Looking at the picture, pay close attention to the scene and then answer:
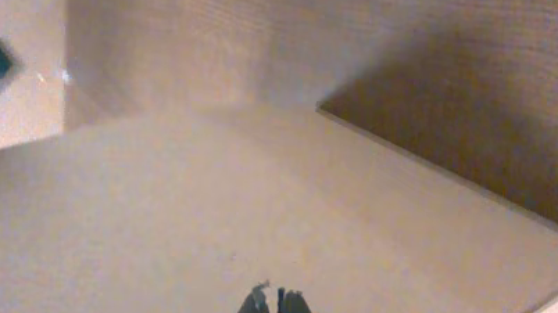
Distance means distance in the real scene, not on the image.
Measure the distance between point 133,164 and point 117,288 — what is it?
0.085m

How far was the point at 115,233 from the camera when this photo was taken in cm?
16.4

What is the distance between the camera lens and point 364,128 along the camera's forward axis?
282 mm

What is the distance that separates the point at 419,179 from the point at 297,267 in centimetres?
9.8

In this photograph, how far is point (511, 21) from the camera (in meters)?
0.208

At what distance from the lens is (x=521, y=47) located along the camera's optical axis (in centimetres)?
20.5

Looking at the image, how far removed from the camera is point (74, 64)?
0.772 metres

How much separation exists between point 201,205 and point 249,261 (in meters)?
0.040

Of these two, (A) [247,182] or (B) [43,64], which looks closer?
(A) [247,182]

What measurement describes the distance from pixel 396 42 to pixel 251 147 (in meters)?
0.104

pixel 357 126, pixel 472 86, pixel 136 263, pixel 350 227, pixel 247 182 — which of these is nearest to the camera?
pixel 136 263

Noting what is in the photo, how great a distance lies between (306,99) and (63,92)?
683 millimetres

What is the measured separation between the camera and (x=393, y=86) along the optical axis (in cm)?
26.2

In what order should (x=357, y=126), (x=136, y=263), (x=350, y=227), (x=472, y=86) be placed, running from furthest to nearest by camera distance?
(x=357, y=126) → (x=472, y=86) → (x=350, y=227) → (x=136, y=263)

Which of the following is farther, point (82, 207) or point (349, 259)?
point (82, 207)

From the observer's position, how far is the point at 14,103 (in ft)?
2.675

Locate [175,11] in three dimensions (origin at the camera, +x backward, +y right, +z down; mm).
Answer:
(-465, -108, -151)

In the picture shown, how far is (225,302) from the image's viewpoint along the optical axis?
0.445ft

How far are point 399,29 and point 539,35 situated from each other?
0.250 feet

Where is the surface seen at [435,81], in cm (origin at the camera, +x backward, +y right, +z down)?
(-24.1, 8.4, -4.1)

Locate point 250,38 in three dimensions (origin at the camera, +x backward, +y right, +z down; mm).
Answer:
(-368, -23, -97)

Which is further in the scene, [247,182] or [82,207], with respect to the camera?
[247,182]

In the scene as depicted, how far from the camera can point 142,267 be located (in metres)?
0.148
